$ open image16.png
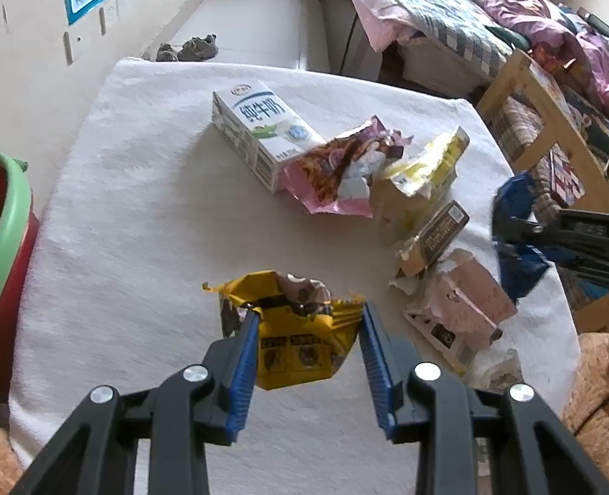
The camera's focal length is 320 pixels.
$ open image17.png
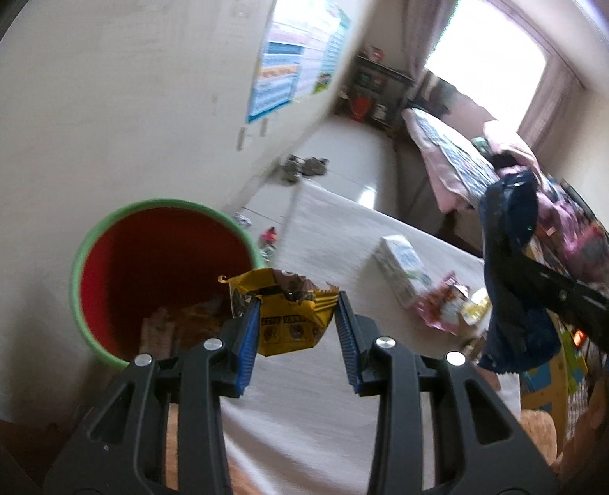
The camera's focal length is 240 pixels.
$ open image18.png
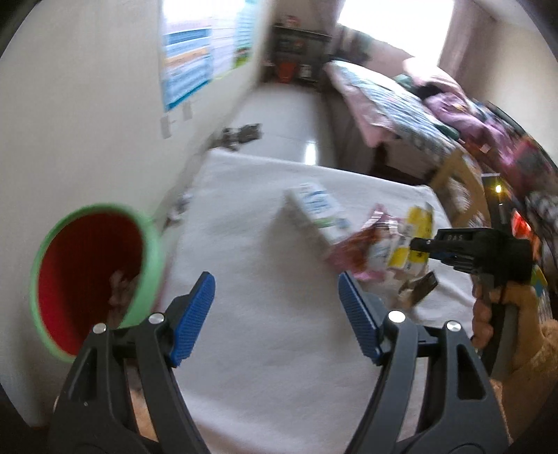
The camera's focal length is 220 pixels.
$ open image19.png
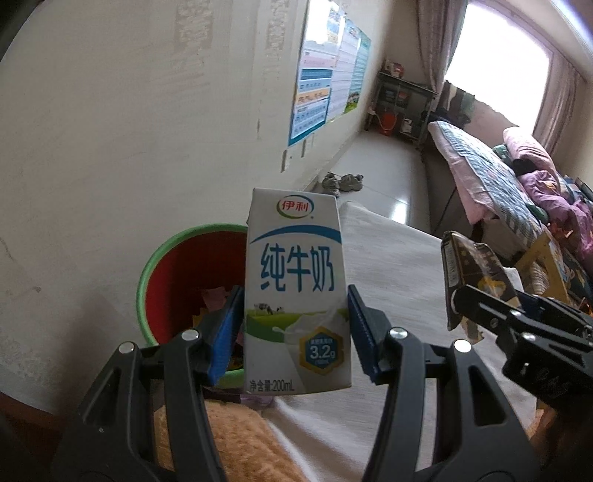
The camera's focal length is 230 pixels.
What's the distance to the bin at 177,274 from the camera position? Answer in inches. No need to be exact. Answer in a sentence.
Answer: In camera coordinates, the bin at 177,274 has a depth of 13 inches.
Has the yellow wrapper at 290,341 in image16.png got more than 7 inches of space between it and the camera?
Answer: no
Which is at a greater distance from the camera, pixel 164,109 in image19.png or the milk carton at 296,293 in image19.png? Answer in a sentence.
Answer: Between pixel 164,109 in image19.png and the milk carton at 296,293 in image19.png, the more distant from the lens is pixel 164,109 in image19.png.
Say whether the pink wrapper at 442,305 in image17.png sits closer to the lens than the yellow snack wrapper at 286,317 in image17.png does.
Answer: no
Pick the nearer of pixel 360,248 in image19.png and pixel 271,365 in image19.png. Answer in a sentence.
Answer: When pixel 360,248 in image19.png and pixel 271,365 in image19.png are compared by distance to the camera, the closer is pixel 271,365 in image19.png.
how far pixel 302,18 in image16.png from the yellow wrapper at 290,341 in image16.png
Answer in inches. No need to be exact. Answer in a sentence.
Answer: The real-world distance between pixel 302,18 in image16.png and the yellow wrapper at 290,341 in image16.png is approximately 74 inches.
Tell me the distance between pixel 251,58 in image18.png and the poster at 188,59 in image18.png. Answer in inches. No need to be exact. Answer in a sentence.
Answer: Taking depth into account, pixel 251,58 in image18.png and the poster at 188,59 in image18.png are 43 inches apart.
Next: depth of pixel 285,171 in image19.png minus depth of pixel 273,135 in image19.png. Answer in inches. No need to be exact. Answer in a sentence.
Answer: Measured from the camera, pixel 285,171 in image19.png sits behind pixel 273,135 in image19.png by 8 inches.
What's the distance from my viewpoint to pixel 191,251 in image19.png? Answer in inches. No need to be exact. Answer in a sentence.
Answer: From the look of it, pixel 191,251 in image19.png is 14 inches from the camera.
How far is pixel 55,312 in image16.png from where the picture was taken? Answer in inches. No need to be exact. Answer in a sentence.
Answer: In camera coordinates, pixel 55,312 in image16.png has a depth of 7 inches.
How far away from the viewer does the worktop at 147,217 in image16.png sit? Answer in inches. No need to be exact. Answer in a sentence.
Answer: The distance from the camera to the worktop at 147,217 in image16.png is 9 inches.
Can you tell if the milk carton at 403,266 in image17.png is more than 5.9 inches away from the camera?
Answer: yes
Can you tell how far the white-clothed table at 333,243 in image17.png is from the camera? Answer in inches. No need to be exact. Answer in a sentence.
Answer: The camera sees the white-clothed table at 333,243 in image17.png at a depth of 15 inches.
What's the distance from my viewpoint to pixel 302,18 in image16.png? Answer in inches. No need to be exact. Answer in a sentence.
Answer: Pixel 302,18 in image16.png lies at roughly 58 inches from the camera.
